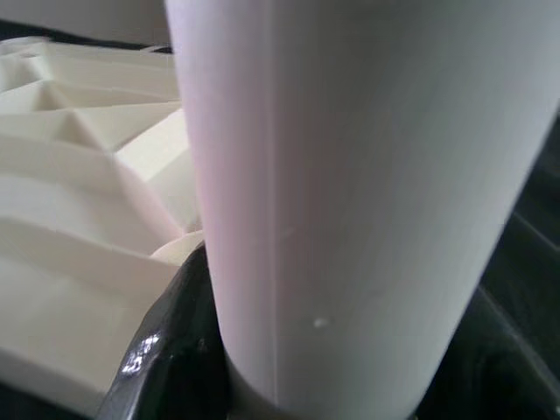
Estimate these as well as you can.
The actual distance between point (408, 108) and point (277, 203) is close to 24 millimeters.
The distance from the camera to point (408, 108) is 48 millimeters.
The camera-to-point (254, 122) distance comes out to 54 millimeters.
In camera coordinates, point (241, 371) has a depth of 61 millimeters.
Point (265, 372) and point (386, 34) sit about 54 millimeters from each other.
